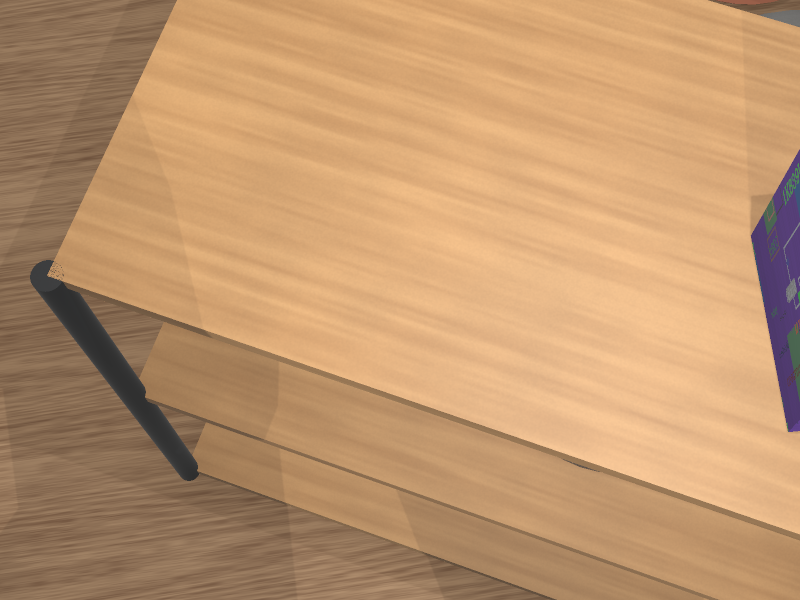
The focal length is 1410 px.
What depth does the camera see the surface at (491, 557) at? 68.1 centimetres
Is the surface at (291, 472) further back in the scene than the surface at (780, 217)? yes
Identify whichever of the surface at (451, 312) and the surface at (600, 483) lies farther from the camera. the surface at (600, 483)
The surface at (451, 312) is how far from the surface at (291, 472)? 28.1 centimetres
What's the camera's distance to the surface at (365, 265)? 44.3 centimetres
